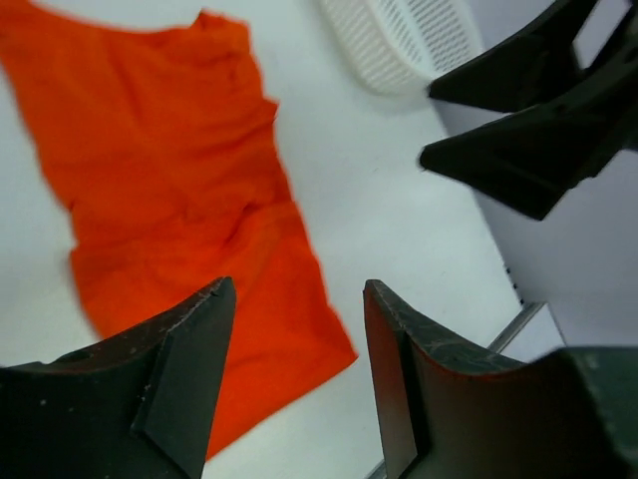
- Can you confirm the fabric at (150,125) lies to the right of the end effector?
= nope
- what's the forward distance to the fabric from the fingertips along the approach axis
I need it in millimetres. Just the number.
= 221
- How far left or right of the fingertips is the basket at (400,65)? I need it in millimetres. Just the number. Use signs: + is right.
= +113
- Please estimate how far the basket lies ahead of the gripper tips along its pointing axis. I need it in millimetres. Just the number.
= 399
